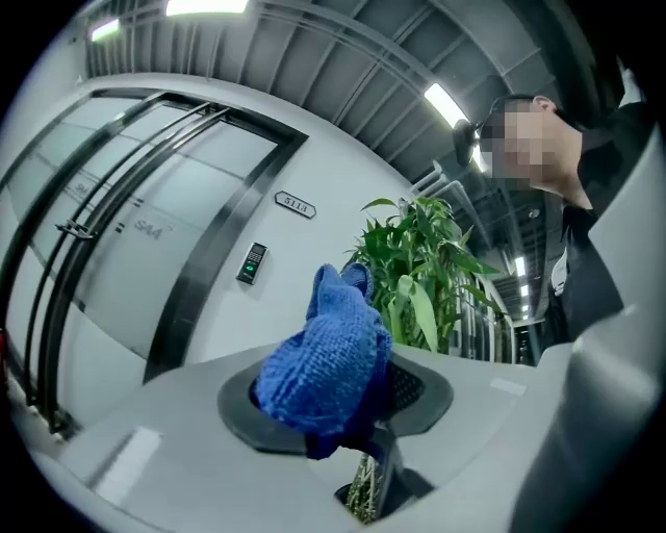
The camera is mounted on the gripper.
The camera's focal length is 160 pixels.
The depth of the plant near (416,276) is 15.9 inches.
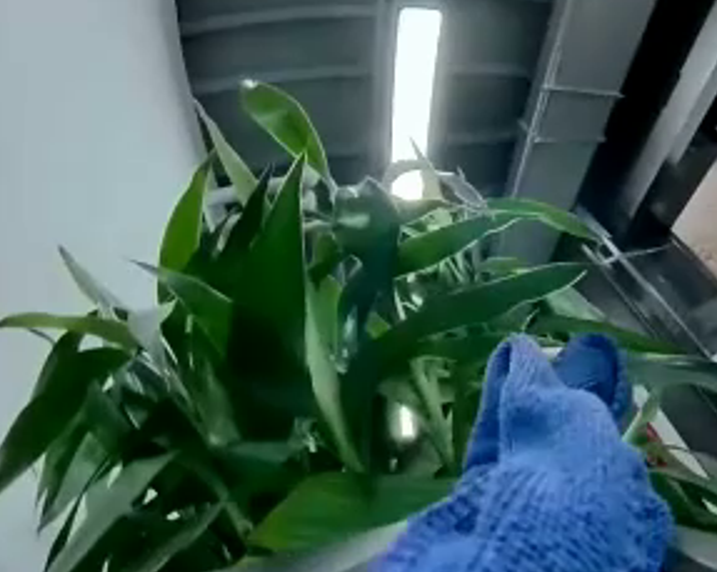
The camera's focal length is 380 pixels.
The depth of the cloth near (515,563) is 2.2 inches.
